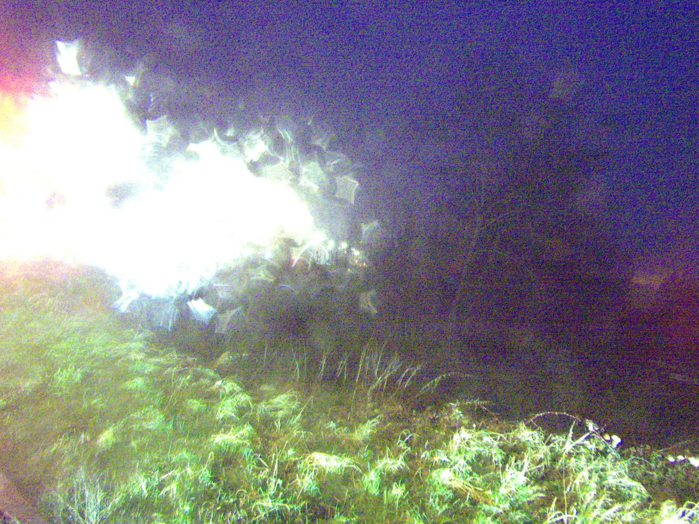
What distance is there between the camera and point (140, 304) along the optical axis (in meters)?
15.8

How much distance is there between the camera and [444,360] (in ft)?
78.4

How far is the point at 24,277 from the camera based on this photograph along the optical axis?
1159cm

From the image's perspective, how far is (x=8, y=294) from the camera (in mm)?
8063

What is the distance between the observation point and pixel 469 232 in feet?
84.4

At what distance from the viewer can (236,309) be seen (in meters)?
26.5

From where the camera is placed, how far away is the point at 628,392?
2250 cm

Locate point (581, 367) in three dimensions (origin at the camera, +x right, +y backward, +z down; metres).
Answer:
(15.79, -29.05, 6.88)

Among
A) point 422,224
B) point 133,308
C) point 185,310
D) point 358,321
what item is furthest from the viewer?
point 422,224

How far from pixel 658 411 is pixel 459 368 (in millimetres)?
10251

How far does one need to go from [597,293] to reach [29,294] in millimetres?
30306

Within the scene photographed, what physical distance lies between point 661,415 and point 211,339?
2270 centimetres

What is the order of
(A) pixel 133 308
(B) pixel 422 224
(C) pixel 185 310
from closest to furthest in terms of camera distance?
(A) pixel 133 308, (C) pixel 185 310, (B) pixel 422 224

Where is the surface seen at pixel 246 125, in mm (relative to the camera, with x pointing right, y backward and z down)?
(-462, -1949, -585)

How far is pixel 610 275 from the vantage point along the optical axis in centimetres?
3060

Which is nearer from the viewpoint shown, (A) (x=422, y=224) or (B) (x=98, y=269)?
(B) (x=98, y=269)

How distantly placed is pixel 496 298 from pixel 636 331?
49391mm

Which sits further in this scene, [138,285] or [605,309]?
[605,309]

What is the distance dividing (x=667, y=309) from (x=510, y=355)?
58.5 m

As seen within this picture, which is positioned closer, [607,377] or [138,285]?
[138,285]

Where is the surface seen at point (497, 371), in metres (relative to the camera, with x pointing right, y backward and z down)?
(7.72, -22.25, 5.50)

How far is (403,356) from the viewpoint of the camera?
78.7 feet

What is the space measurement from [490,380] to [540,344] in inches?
396
